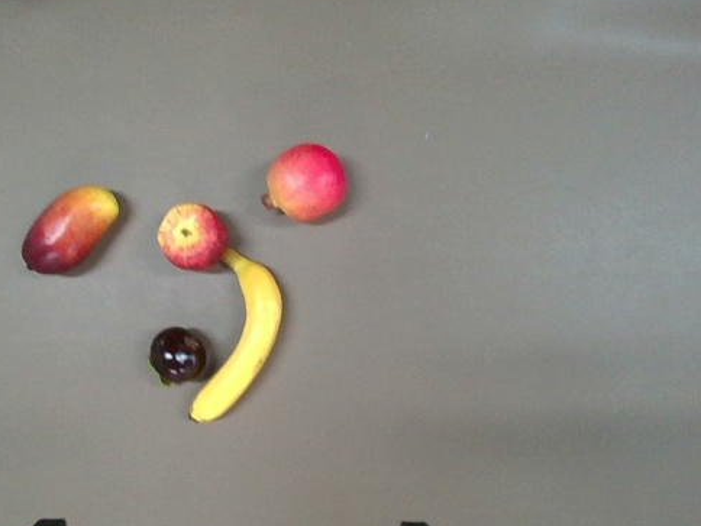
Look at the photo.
Input: Would a 10 centimeters slot accommodate the plain pinkish-red round fruit at [307, 178] widthwise? Write 1 for yes and 0 for no.
Output: 1
Input: Estimate how far from the lens the small dark round fruit at [178, 352] is.
Output: 58.8 centimeters
Input: Q: distance between the plain pinkish-red round fruit at [307, 178] and the small dark round fruit at [178, 352]?
Output: 21.9 centimeters
Input: Teleop here, how wide is the small dark round fruit at [178, 352] so I can set the jaws?
Output: 5.8 centimeters
